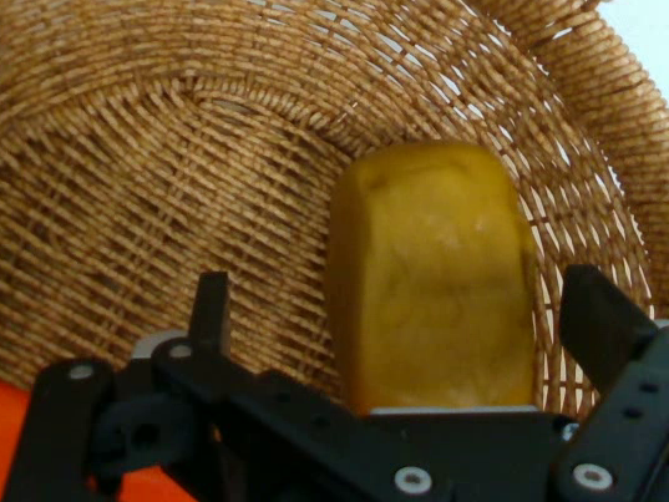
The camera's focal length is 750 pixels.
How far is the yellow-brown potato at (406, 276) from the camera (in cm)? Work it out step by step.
Real size ≈ 5.9 cm
Opposite edges: (326, 281), (533, 270)
Apparent size = √((533 - 326)² + (281 - 270)²) = 207 px
Distance = focal length × real size / apparent size = 750 × 5.9 / 207 = 21.4 cm
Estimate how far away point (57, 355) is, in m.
0.224
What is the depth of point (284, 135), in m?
0.249
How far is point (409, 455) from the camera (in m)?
0.098
